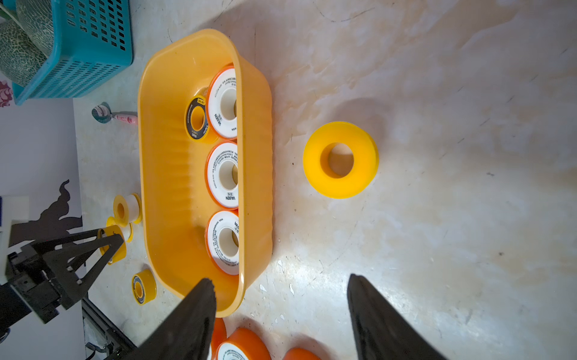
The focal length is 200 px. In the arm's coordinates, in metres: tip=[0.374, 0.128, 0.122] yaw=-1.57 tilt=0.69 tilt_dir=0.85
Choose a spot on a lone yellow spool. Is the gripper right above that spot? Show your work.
Lone yellow spool: at (340, 160)
Spot straight below the gripper: (346, 230)
Offset right in the picture ~ -0.005 m
Offset up in the picture ~ 0.060 m
Picture right, in the arm's axes = (cos(yaw), sin(yaw)) = (cos(-1.57), sin(-1.57)) = (0.001, -1.000)
Picture up, in the arm's axes = (-sin(yaw), cos(yaw)) = (1.000, 0.001)
Move = offset right * picture right + offset up * picture up = -0.005 * (0.001, -1.000) + 0.060 * (1.000, 0.001) = (0.060, 0.005) m
Target = tip + move = (0.374, 0.128) + (0.060, 0.005) = (0.434, 0.133) m
Distance to move = sqrt(0.060**2 + 0.005**2) = 0.060 m
Lined up (within 0.02 m)? 0.060 >= 0.02, so no
